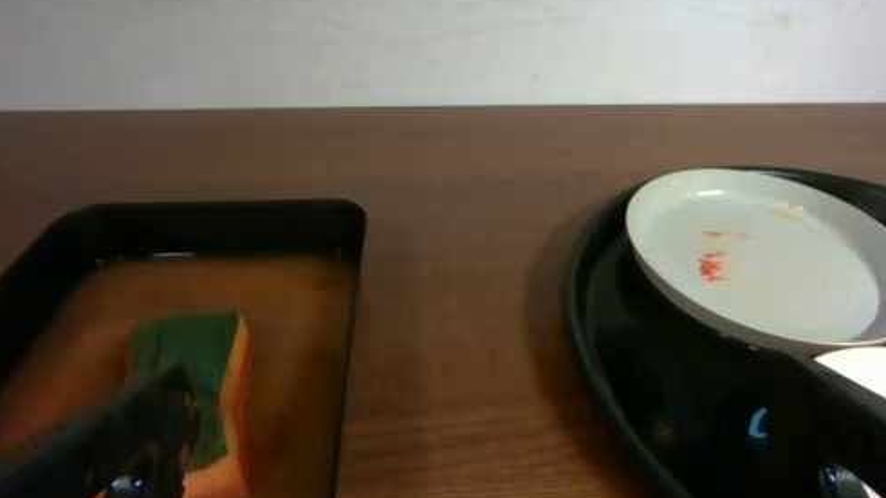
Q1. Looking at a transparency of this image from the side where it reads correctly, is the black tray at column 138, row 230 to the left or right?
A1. Left

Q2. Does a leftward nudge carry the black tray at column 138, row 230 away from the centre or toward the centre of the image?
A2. Away from the centre

